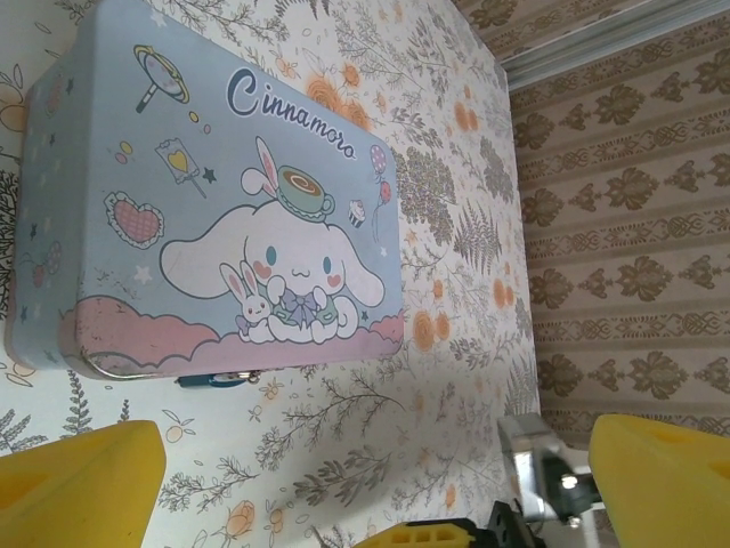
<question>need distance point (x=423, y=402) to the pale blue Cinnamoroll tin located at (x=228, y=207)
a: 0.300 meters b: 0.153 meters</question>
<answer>a: 0.300 meters</answer>
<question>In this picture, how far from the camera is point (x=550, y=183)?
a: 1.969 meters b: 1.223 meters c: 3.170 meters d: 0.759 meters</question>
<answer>d: 0.759 meters</answer>
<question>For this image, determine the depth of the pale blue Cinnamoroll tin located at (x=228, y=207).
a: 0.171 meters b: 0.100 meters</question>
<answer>a: 0.171 meters</answer>
